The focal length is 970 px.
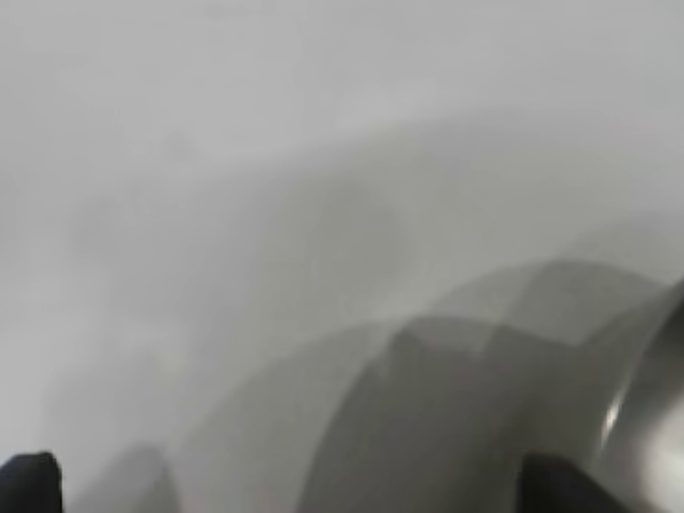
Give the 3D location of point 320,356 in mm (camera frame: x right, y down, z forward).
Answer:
(-6, 28, 271)

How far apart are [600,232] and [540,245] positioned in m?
0.028

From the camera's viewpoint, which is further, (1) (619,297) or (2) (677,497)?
(1) (619,297)

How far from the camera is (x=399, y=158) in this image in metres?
0.305

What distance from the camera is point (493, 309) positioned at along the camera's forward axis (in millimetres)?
307

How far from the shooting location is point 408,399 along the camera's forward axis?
282 mm

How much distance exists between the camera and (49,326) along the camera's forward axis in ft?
0.768

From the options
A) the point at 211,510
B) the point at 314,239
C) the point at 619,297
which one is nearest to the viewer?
the point at 211,510

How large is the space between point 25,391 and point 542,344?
0.536ft

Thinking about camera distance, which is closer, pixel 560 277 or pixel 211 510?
pixel 211 510

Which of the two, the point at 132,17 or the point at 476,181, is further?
the point at 476,181

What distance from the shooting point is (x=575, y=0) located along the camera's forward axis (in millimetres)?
366

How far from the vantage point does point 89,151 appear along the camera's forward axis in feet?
0.830

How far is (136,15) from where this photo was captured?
0.892ft

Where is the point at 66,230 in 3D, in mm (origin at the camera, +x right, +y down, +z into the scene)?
(-70, -7, 243)

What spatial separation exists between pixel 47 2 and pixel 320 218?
0.311ft

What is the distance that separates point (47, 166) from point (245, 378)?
75 millimetres

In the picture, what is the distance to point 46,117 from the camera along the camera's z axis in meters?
0.249

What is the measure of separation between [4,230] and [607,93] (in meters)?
0.224

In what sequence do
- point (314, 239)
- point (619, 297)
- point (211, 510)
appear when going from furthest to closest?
1. point (619, 297)
2. point (314, 239)
3. point (211, 510)

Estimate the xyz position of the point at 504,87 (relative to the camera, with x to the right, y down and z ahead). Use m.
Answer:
(0.055, -0.057, 0.336)

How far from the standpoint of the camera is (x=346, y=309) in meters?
0.280

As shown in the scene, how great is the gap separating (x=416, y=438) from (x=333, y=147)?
0.090 meters
